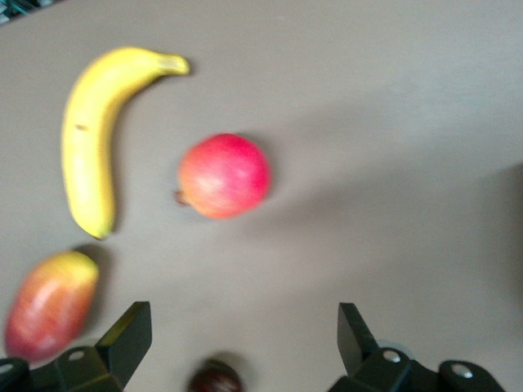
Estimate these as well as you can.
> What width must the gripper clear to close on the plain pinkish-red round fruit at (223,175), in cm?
It measures about 8.1 centimeters.
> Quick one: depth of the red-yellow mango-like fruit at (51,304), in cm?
Approximately 28.5 centimeters.
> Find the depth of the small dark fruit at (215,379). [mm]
That's 303 millimeters.
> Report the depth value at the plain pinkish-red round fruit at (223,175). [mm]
Approximately 249 millimeters.
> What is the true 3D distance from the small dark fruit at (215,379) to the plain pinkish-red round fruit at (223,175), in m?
About 0.200 meters apart.
